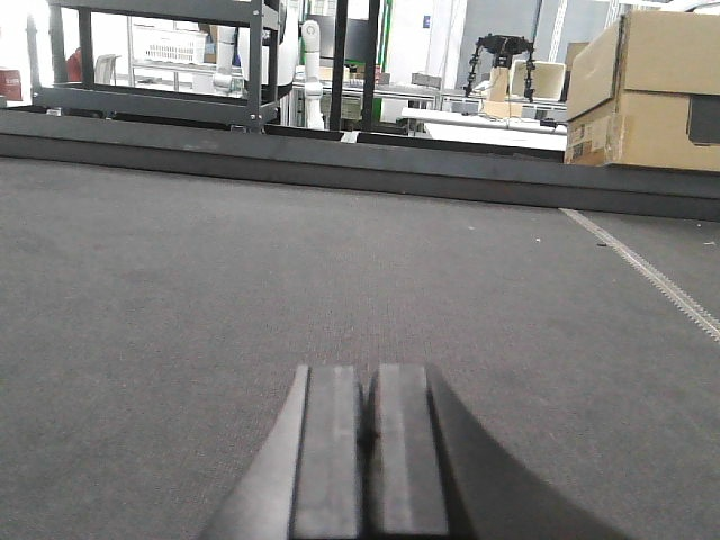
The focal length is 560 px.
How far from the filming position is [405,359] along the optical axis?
17.45 inches

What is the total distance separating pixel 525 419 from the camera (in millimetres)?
379

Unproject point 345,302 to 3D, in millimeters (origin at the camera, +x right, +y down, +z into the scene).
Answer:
(-13, 49, 538)

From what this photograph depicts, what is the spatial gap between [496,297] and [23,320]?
42.8 cm

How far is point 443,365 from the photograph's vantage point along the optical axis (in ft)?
1.44

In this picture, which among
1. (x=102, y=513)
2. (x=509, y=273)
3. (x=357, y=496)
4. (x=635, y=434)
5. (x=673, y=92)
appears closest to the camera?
(x=357, y=496)

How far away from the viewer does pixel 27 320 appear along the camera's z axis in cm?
45.0

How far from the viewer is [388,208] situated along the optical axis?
2.871ft

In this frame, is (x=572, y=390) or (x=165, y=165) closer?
(x=572, y=390)

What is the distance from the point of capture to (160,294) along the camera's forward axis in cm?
51.7

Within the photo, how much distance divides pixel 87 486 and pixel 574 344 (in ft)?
1.26

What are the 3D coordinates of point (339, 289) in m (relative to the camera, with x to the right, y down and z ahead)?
(-0.021, 0.039, 0.566)

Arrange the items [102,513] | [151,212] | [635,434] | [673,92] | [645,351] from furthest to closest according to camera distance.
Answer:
[673,92] > [151,212] > [645,351] > [635,434] > [102,513]

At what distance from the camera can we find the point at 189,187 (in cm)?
90.4

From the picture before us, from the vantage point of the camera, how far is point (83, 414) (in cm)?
34.5

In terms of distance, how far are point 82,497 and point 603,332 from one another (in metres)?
0.43

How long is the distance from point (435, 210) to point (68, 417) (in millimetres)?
639

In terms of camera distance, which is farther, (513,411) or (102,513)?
(513,411)

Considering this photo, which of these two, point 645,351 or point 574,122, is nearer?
point 645,351

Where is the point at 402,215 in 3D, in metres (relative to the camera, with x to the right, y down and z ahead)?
(0.065, -0.055, 0.847)

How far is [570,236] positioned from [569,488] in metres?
0.54

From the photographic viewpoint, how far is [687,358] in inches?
18.82

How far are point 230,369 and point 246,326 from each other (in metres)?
0.07
